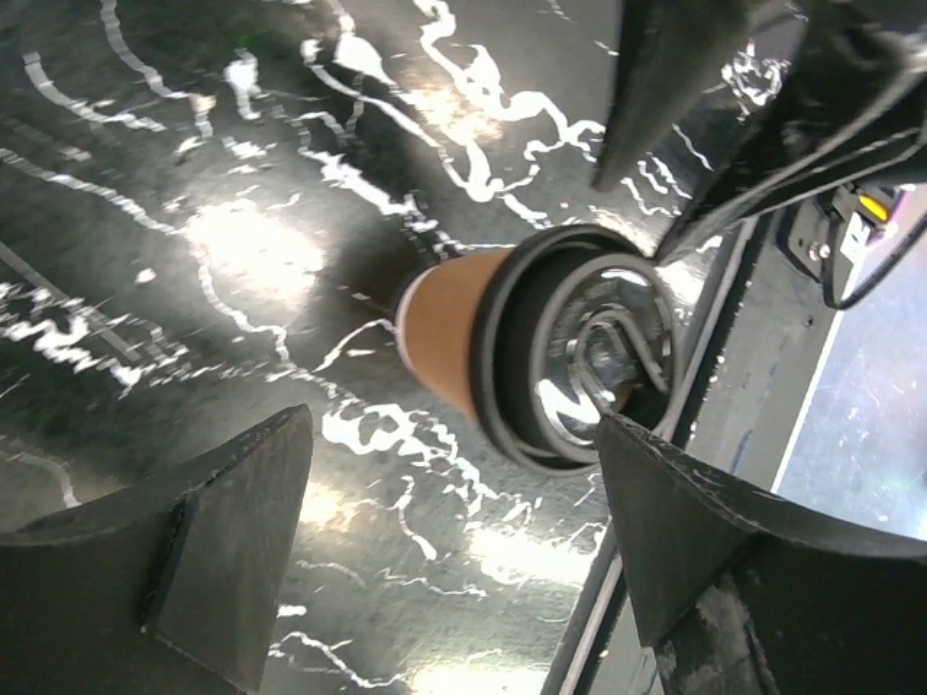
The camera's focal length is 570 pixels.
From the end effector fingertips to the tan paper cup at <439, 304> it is 7.4 cm.
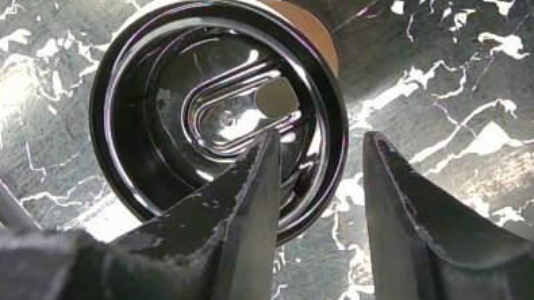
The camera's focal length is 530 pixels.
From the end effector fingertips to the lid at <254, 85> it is 4.0 cm.
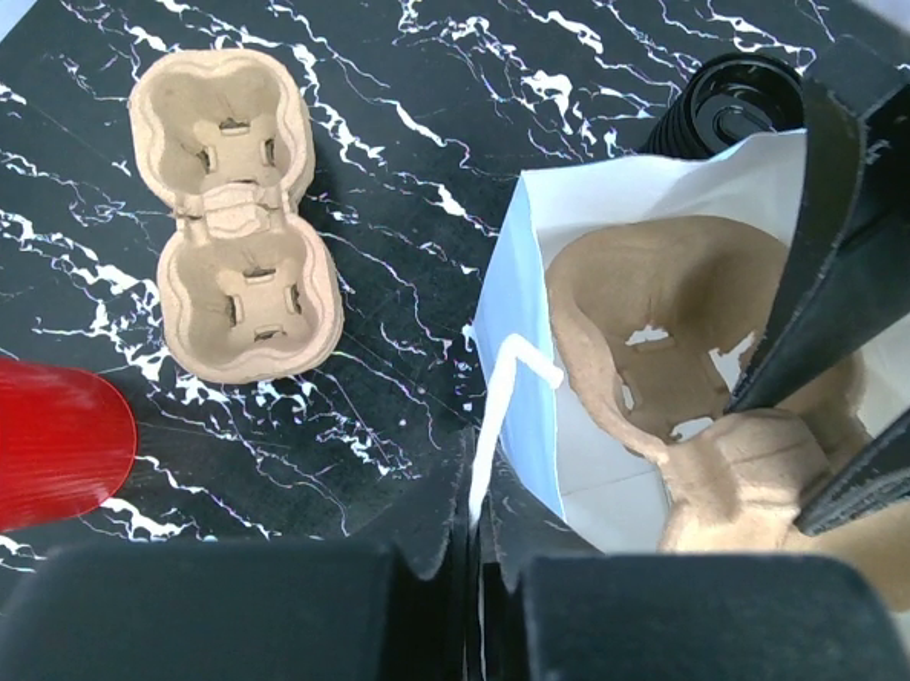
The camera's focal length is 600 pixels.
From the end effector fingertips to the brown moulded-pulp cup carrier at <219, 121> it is 38.0 cm.
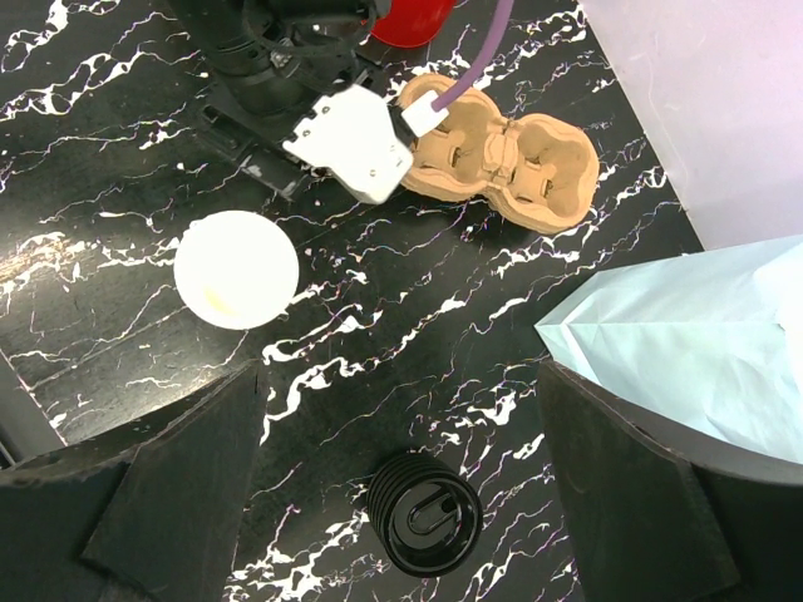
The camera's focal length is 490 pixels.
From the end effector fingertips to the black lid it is 32.1 cm.
